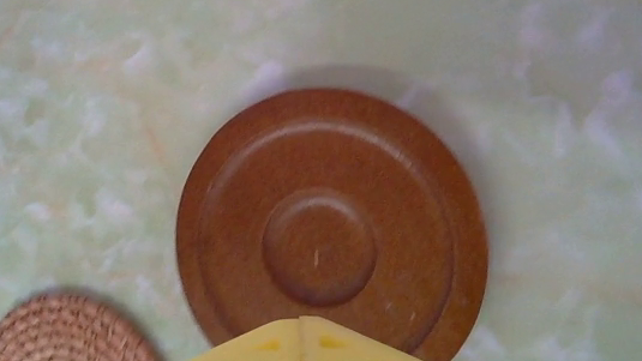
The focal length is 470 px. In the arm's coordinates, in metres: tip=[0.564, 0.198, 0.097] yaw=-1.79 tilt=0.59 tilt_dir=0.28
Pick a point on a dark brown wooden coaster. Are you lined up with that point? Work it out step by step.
Dark brown wooden coaster: at (330, 229)
Going straight down, the gripper lands at: (361, 280)
Gap right in the picture ≈ -0.011 m
Gap up in the picture ≈ 0.017 m
Picture right, in the arm's axes = (cos(yaw), sin(yaw)) = (cos(-1.79), sin(-1.79)) = (-0.217, -0.976)
Picture up, in the arm's axes = (-sin(yaw), cos(yaw)) = (0.976, -0.217)
Move = gap right * picture right + gap up * picture up = -0.011 * (-0.217, -0.976) + 0.017 * (0.976, -0.217) = (0.019, 0.007) m
New position = tip + move = (0.564, 0.198) + (0.019, 0.007) = (0.583, 0.205) m
Length of the move = sqrt(0.019^2 + 0.007^2) = 0.02025 m
Lined up (within 0.02 m)? 0.02025 >= 0.02, so no
